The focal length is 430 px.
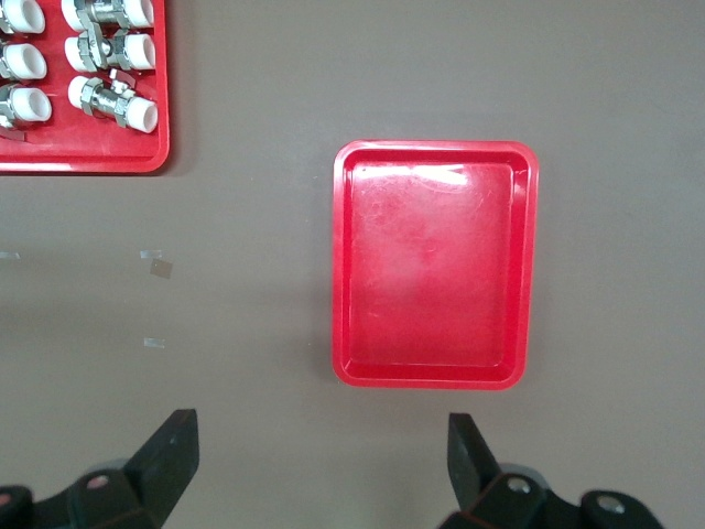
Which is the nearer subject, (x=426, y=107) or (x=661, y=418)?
(x=426, y=107)

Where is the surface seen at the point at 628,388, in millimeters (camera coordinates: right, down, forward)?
(388, 174, 601)

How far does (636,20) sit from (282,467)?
2.565 feet

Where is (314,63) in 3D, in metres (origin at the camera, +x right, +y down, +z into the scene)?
(-0.054, -0.270, 0.564)

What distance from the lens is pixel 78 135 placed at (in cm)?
58.6

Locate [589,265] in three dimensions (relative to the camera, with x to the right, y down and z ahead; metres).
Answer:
(0.322, -0.002, 0.581)

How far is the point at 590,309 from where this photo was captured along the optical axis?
1.932 feet

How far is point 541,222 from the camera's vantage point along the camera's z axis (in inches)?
22.71

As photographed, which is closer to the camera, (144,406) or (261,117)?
(261,117)

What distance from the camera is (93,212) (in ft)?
1.978

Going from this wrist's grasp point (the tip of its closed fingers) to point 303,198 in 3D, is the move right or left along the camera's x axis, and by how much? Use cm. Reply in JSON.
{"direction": "left", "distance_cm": 6.0}

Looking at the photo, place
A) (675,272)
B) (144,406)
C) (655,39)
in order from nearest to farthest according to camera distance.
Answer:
(655,39), (675,272), (144,406)

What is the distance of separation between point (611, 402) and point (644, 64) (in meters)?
0.460

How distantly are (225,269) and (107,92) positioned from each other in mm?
270

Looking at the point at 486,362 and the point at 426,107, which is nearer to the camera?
the point at 426,107

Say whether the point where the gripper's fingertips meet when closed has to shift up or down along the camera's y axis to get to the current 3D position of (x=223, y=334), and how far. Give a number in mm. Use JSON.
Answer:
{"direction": "down", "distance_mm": 39}

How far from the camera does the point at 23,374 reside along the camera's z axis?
63.9 cm

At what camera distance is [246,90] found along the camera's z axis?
0.572m

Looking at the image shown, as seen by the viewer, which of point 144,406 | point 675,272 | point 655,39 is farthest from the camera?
point 144,406

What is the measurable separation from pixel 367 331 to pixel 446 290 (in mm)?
125

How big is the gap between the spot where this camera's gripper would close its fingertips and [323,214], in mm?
447

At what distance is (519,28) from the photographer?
0.547m

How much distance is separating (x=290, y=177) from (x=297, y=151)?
0.122 ft

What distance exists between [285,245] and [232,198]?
97mm

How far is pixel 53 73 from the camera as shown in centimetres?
57.6

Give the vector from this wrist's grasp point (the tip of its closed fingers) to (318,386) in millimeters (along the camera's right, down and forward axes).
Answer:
(-42, 115, 458)

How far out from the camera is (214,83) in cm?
57.3
